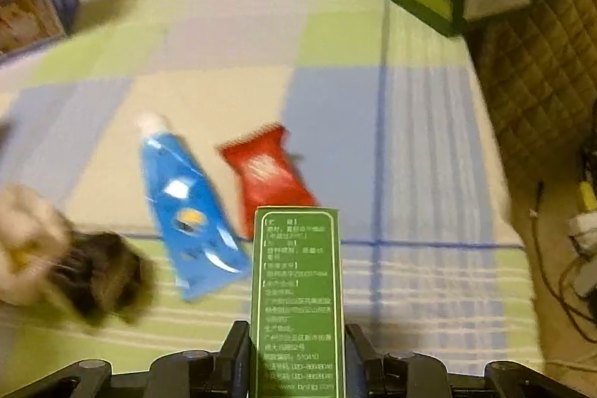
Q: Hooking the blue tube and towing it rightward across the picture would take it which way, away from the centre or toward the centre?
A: Toward the centre.
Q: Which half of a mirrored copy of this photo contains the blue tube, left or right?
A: Right.
